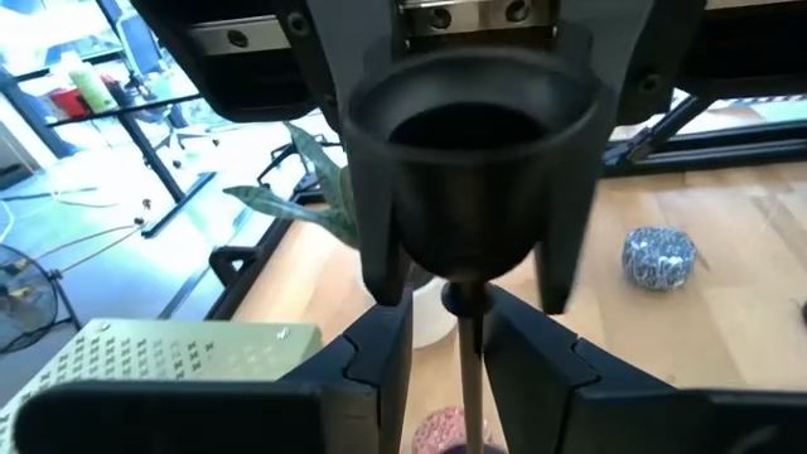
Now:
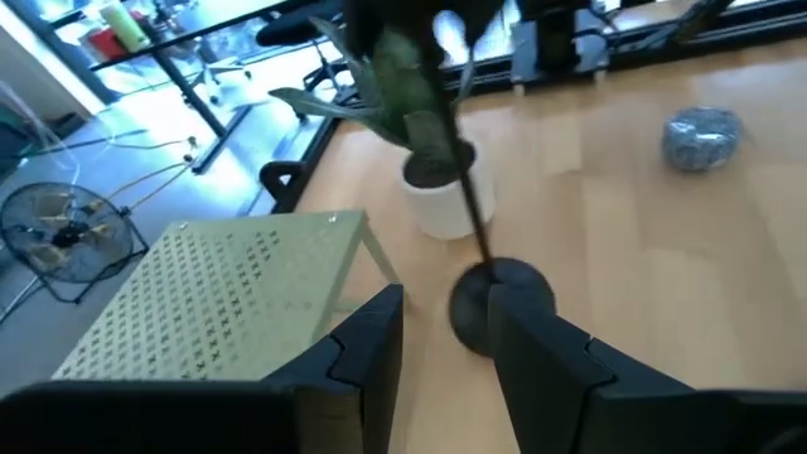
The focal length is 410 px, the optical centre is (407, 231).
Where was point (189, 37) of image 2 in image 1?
[160, 104]
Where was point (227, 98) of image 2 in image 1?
[191, 163]
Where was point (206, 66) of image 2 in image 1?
[173, 130]
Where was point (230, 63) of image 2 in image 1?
[199, 130]
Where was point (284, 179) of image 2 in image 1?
[236, 265]
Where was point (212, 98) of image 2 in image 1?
[175, 163]
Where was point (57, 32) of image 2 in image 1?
[20, 85]
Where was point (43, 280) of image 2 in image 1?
out of view
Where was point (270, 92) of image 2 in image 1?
[226, 190]
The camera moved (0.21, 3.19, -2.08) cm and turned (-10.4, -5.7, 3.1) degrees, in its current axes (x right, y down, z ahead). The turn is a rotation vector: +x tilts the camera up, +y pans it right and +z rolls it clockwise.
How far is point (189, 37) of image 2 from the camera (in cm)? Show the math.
In image 1: (160, 104)
Lens distortion: small
Corrected for the turn = (160, 104) rotated by (10.4, 5.7, -3.1) degrees = (189, 40)
Parallax in y = 40 - 37 = 3 px, too small to triangulate
Depth by eye ~ 200.9 cm
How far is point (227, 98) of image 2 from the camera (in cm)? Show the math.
In image 1: (191, 163)
Lens distortion: small
Corrected for the turn = (191, 163) rotated by (10.4, 5.7, -3.1) degrees = (227, 99)
Parallax in y = 99 - 98 = 1 px, too small to triangulate
Depth by eye ~ 353.6 cm
